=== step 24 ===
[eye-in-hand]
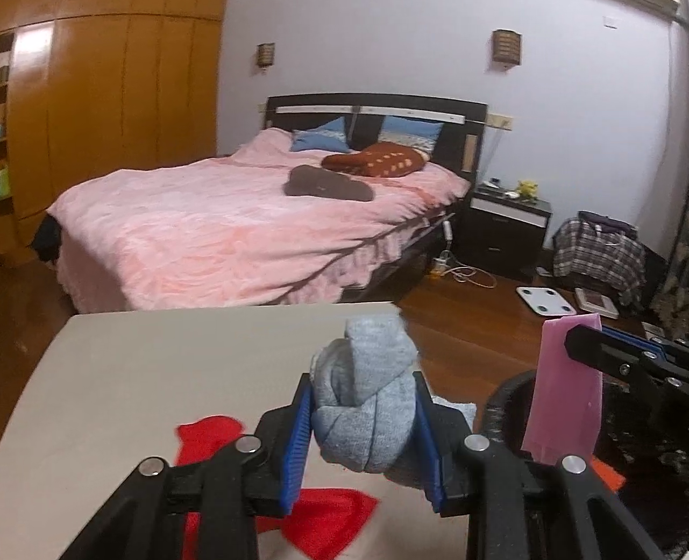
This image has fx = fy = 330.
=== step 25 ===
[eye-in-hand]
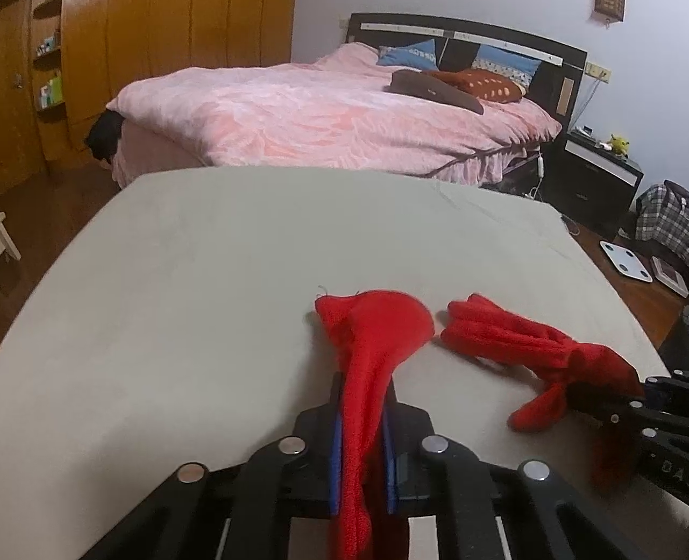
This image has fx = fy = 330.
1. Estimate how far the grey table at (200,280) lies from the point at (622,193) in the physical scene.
194 cm.
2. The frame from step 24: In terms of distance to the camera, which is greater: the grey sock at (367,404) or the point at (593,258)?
The point at (593,258).
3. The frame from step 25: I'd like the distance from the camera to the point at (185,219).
29 cm.
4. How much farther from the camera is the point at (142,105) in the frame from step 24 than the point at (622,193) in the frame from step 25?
111 cm.
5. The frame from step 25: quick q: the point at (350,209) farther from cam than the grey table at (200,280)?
Yes.
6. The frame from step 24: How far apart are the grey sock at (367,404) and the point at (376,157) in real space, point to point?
171 cm.
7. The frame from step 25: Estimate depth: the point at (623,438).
10 cm.
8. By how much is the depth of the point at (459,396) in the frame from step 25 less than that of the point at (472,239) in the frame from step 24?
169 cm.
